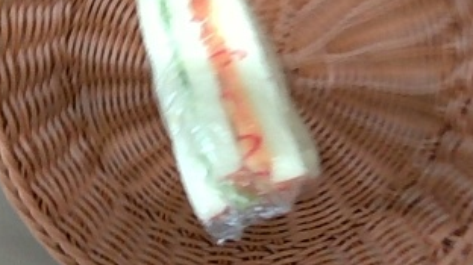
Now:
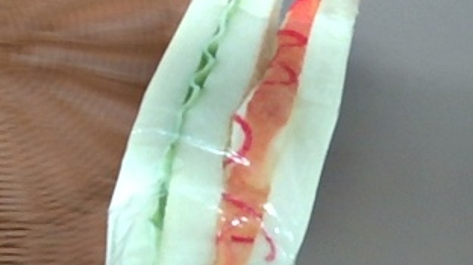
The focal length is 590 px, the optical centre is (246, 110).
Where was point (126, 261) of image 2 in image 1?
moved
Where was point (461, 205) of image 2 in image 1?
out of view
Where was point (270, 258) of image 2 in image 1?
moved
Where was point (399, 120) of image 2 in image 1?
out of view
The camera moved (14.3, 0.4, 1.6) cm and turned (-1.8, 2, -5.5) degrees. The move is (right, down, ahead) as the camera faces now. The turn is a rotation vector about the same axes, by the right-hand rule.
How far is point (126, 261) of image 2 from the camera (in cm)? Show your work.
Same point in image 1: it moved, so can't triangulate
Depth by eye ~ 11.2 cm
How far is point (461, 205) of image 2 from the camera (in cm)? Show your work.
Same point in image 1: out of view, so can't triangulate
Depth by eye ~ 33.8 cm
